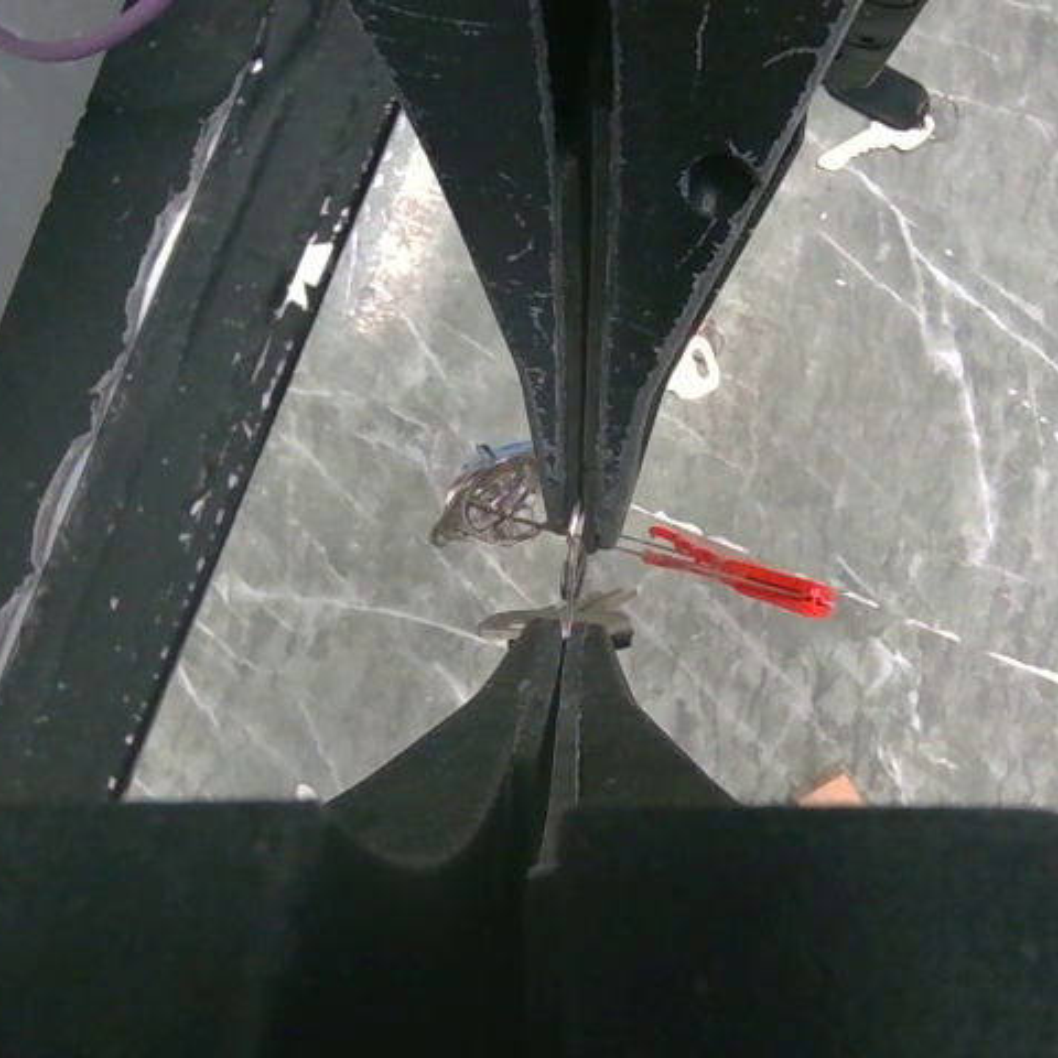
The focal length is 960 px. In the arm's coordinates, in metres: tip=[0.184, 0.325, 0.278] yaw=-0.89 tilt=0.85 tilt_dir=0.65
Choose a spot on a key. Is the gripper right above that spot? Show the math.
Key: at (878, 137)
Going straight down, the gripper lands at: (567, 555)
Error right in the picture ≈ 0.134 m
Error up in the picture ≈ 0.183 m
Picture right, in the arm's axes = (cos(yaw), sin(yaw)) = (cos(-0.89), sin(-0.89)) = (0.629, -0.777)
Picture up, in the arm's axes = (-sin(yaw), cos(yaw)) = (0.777, 0.629)
Move = error right × picture right + error up × picture up = 0.134 × (0.629, -0.777) + 0.183 × (0.777, 0.629) = (0.226, 0.011) m
Goal = tip + move = (0.184, 0.325) + (0.226, 0.011) = (0.410, 0.336) m
Length of the move = √(0.226² + 0.011²) = 0.226 m
Lined up (within 0.02 m)? 0.226 ≥ 0.02, so no
